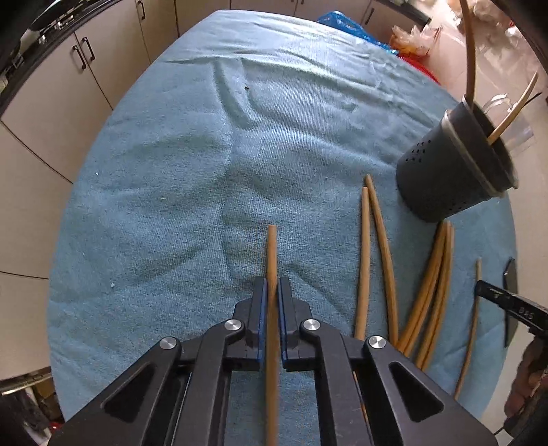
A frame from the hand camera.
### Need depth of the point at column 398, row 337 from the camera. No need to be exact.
13 cm

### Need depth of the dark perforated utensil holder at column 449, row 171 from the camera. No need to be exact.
11 cm

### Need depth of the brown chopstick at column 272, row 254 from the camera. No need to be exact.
13 cm

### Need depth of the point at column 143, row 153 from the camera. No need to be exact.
14 cm

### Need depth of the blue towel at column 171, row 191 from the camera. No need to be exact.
13 cm

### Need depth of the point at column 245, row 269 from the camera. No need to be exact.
13 cm

